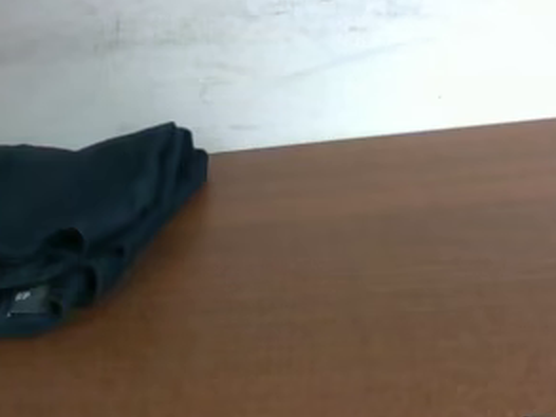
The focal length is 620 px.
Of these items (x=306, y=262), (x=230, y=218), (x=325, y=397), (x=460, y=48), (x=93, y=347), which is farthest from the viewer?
(x=460, y=48)

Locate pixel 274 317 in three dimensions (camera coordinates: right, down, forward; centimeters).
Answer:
(-0.3, 7.0, 39.2)

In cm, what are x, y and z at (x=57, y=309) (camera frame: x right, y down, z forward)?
(-14.8, 6.8, 39.9)

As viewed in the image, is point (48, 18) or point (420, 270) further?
point (48, 18)

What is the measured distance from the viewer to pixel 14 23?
569mm

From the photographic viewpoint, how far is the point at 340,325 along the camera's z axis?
38.0cm

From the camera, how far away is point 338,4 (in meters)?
0.571

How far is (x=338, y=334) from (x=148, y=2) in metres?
0.361

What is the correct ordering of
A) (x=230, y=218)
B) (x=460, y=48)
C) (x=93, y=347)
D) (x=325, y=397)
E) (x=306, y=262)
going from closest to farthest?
1. (x=325, y=397)
2. (x=93, y=347)
3. (x=306, y=262)
4. (x=230, y=218)
5. (x=460, y=48)

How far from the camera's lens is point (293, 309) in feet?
1.302

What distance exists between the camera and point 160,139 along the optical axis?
0.535m

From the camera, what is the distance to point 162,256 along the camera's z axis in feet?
1.532

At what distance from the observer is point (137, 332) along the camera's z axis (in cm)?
38.9

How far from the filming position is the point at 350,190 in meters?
0.533

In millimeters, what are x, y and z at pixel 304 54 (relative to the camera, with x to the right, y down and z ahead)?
(23, -144, 590)

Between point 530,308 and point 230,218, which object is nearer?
point 530,308

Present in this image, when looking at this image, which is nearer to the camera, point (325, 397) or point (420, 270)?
point (325, 397)

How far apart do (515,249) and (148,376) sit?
26.1cm

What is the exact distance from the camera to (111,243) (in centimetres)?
41.0

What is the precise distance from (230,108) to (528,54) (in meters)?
0.281

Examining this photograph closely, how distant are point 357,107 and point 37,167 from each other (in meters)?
0.309

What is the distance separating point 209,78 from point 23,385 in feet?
1.148

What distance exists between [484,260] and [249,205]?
196 millimetres
